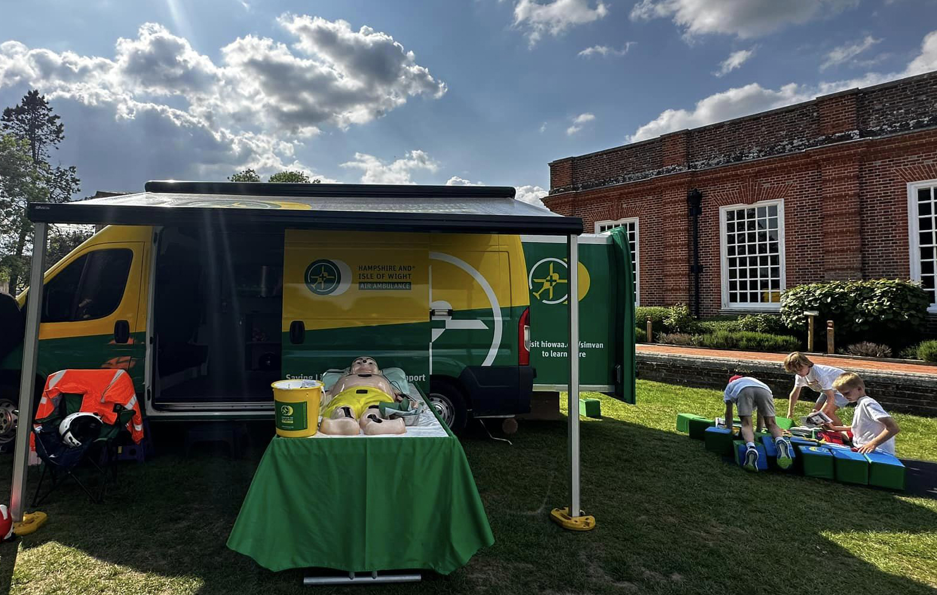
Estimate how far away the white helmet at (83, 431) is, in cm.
359.6
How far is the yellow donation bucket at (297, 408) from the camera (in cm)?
271.3
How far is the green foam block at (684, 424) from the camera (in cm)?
582.0
